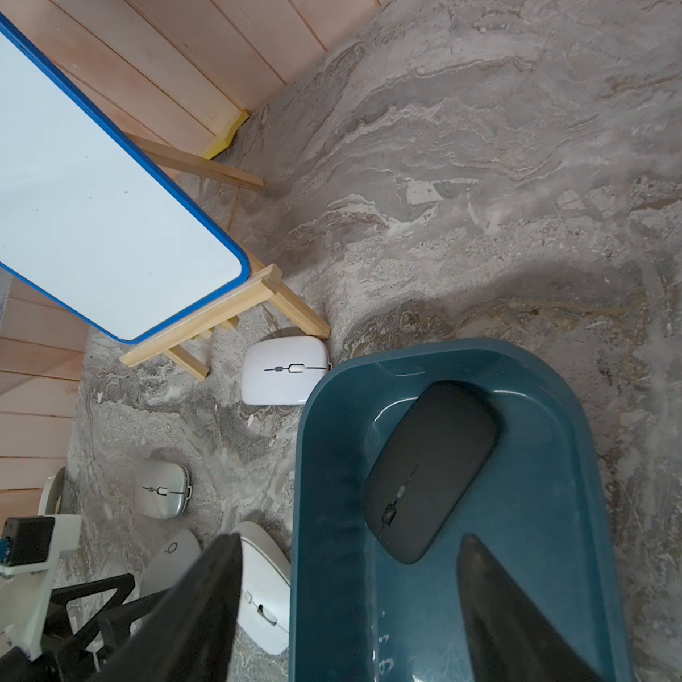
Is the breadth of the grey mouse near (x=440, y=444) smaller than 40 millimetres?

no

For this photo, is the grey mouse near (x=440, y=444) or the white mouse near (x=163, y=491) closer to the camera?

the grey mouse

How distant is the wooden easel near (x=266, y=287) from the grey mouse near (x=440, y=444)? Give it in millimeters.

roughly 157 millimetres

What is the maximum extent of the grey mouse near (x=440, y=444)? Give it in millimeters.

roughly 110 millimetres

